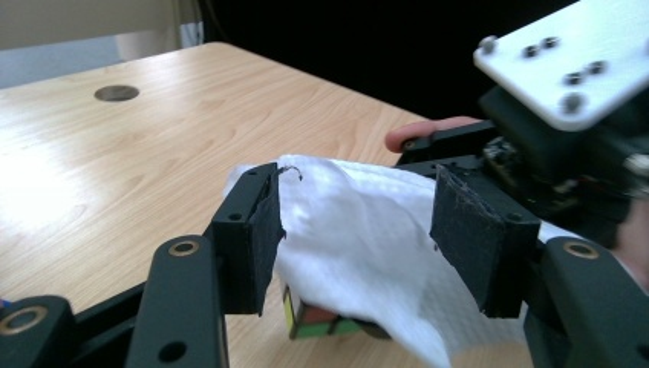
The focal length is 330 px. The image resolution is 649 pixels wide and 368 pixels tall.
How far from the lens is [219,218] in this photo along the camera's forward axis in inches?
2.94

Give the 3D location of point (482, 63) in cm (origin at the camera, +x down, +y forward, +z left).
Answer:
(-4.6, 12.7, -6.1)

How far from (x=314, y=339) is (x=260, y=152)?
0.678ft

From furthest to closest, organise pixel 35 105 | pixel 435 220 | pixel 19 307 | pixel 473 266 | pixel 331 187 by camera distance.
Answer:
1. pixel 35 105
2. pixel 331 187
3. pixel 435 220
4. pixel 473 266
5. pixel 19 307

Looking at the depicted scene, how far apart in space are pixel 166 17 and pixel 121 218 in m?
1.769

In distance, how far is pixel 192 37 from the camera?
1.817 m

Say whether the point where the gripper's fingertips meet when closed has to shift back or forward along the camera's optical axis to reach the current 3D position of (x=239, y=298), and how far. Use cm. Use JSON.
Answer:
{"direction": "back", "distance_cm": 3.3}

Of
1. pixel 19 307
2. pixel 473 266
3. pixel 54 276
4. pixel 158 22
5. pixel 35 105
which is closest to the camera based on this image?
pixel 19 307

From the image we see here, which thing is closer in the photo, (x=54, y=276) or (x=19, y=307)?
(x=19, y=307)

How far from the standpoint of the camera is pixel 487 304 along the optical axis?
0.252 ft

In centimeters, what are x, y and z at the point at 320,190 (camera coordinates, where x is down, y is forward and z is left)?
(0.3, 14.5, 0.2)

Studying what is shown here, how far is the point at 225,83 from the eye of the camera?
47.8cm

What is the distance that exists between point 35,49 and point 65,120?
1578 mm

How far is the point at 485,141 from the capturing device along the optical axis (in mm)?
178

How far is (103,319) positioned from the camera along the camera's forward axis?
0.063 m

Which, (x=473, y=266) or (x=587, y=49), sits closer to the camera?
(x=473, y=266)

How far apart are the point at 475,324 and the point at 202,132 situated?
33.0 centimetres

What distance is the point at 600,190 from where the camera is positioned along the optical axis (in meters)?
0.128

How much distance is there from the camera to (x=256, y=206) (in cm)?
8.1

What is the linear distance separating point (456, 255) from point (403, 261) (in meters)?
0.052

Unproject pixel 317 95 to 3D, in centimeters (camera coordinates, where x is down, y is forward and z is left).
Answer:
(-12.9, 48.6, 1.0)

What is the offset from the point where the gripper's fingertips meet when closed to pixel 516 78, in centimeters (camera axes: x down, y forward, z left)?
(-3.8, 0.3, -5.7)

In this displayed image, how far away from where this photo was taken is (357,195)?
0.463 feet

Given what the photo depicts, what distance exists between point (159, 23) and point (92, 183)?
1704mm

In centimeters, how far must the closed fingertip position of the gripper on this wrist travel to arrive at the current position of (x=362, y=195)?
3.0

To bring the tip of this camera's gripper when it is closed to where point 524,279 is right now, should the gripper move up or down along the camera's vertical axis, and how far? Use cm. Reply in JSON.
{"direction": "down", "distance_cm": 1.9}

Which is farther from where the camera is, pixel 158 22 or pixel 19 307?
pixel 158 22
